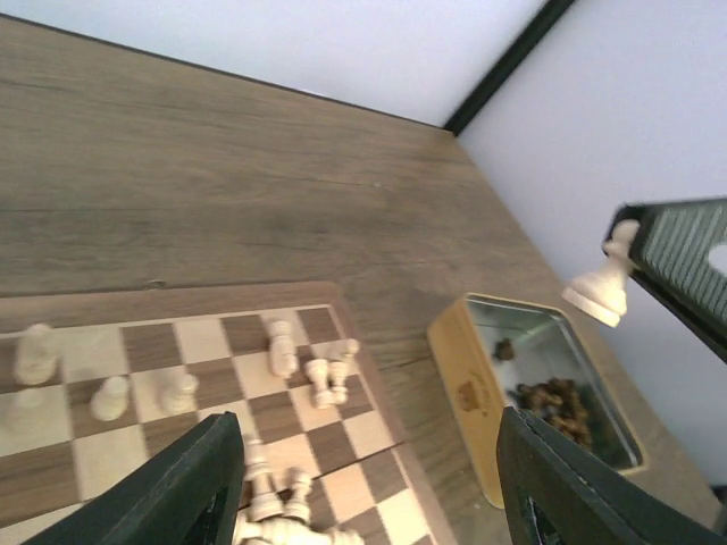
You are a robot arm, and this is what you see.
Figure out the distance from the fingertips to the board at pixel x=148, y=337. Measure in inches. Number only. 8.5
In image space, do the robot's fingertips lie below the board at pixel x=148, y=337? yes
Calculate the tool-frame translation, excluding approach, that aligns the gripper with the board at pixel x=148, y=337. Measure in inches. left 5.2; down 2.9
